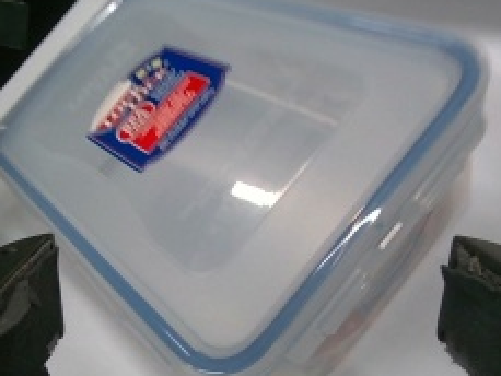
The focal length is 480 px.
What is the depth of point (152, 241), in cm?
15.3
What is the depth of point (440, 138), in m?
0.123
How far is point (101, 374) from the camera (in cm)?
22.1
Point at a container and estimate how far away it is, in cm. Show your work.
Location: (235, 143)
Opposite edges: (123, 308), (337, 12)
Apparent size = √((337 − 123)² + (308 − 12)²) = 365 px
Physical size ≈ 12.2 cm
Distance from the camera = focal length × physical size / apparent size = 480 × 12.2 / 365 = 16.0 cm
